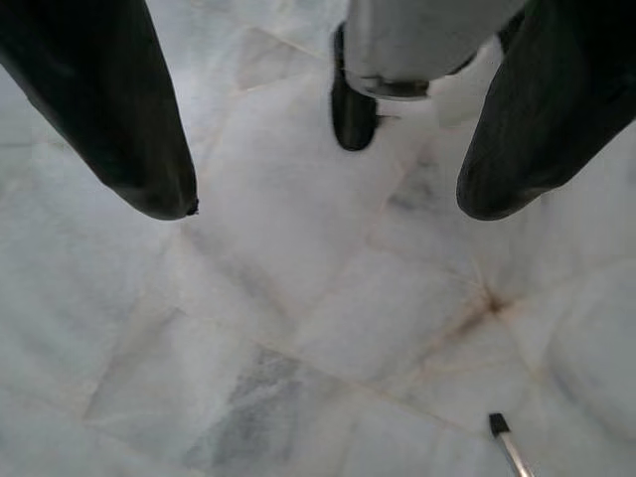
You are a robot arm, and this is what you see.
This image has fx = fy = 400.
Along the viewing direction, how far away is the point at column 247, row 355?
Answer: around 65.3 cm
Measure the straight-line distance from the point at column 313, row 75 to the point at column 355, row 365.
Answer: around 47.5 cm
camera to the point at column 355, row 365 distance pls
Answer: around 66.3 cm
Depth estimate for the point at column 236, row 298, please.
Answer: around 64.7 cm
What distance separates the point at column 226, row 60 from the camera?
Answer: around 61.3 cm
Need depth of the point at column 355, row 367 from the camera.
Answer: around 66.3 cm
